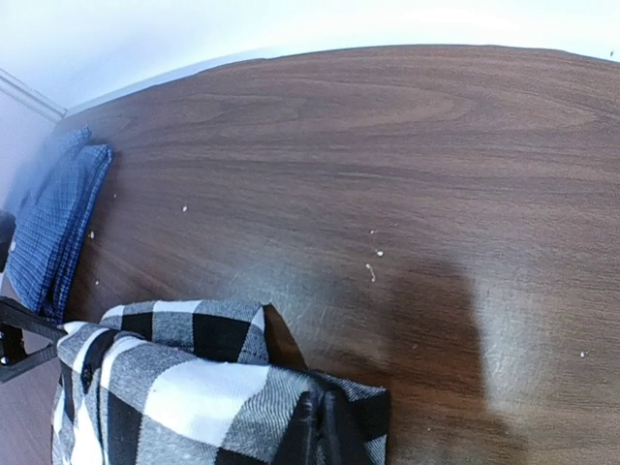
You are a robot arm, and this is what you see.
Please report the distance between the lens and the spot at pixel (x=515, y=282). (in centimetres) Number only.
12.8
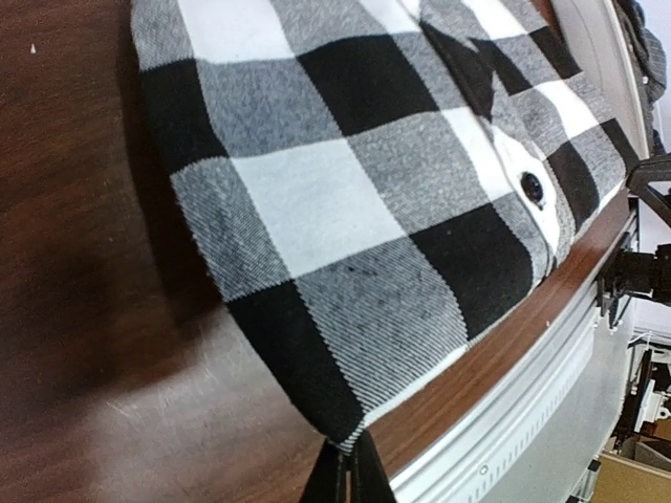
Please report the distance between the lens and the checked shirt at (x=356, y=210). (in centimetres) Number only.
10.6
